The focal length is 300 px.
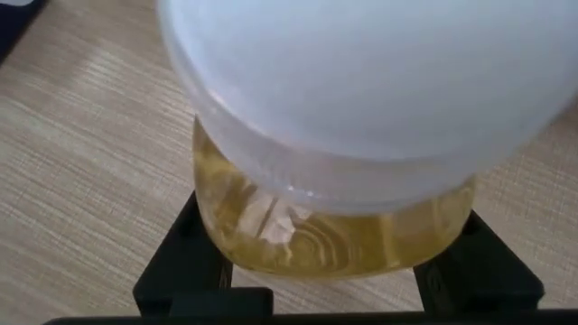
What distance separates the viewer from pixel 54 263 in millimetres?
178

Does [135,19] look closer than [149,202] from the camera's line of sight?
No

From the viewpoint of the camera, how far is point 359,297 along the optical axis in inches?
6.46

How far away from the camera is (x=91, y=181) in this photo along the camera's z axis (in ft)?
0.63

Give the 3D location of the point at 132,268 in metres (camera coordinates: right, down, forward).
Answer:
(-0.092, 0.063, 0.174)

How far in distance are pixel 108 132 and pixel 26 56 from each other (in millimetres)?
105

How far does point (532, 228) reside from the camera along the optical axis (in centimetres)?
17.0

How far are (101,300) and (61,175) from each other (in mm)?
87

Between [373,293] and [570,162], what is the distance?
0.484 feet

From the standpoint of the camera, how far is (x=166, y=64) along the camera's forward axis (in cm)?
22.0

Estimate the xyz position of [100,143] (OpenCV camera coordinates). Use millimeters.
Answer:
(-128, -13, 202)

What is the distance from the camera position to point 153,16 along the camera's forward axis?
0.773 feet

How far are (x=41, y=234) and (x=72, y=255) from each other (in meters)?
0.03

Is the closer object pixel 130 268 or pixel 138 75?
pixel 130 268

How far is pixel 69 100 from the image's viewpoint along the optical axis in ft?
0.70

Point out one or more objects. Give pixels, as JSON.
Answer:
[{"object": "white cap", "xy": [379, 72]}]

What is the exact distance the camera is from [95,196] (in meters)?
0.19
